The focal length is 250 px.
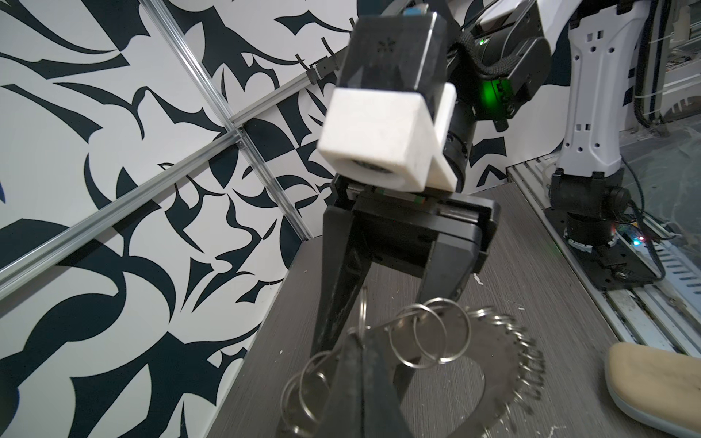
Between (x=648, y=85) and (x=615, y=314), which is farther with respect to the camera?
(x=648, y=85)

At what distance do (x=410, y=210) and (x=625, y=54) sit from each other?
0.39m

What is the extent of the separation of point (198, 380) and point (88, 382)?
182 millimetres

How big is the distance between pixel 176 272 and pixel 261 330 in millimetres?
248

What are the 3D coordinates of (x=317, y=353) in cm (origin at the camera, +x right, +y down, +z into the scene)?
(-2.1, 6.6, 12.0)

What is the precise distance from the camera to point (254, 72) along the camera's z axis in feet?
2.28

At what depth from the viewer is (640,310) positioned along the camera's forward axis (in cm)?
34.1

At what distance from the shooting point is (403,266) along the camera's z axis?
176 mm

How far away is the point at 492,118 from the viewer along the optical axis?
203mm

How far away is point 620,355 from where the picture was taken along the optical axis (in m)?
0.28

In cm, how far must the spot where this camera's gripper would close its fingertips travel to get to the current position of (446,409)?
35.9

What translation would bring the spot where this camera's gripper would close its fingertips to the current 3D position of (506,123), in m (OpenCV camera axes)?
(0.125, -0.119, 0.114)

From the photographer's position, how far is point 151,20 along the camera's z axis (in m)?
0.63

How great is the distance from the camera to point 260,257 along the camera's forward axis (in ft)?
2.53

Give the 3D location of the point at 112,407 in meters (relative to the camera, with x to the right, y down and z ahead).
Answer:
(-0.415, 0.311, 0.412)

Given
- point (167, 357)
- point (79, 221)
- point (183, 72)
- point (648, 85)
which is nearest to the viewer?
point (79, 221)

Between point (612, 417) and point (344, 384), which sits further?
point (612, 417)

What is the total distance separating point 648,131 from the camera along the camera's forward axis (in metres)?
0.57

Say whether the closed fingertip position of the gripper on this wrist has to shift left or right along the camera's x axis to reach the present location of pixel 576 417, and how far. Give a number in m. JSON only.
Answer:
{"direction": "right", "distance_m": 0.259}

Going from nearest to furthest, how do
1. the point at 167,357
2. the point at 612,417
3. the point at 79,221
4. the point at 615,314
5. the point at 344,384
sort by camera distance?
the point at 344,384 < the point at 612,417 < the point at 615,314 < the point at 79,221 < the point at 167,357

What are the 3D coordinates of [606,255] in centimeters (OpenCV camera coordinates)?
(40.3, 7.1, 40.0)

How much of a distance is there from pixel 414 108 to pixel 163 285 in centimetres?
65.1

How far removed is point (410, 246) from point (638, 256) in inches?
18.35

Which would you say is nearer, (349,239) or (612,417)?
(349,239)

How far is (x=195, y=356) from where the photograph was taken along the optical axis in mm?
539

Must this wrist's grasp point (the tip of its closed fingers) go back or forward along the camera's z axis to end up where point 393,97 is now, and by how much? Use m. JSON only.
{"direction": "back", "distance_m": 0.022}

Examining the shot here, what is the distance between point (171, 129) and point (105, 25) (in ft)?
0.72
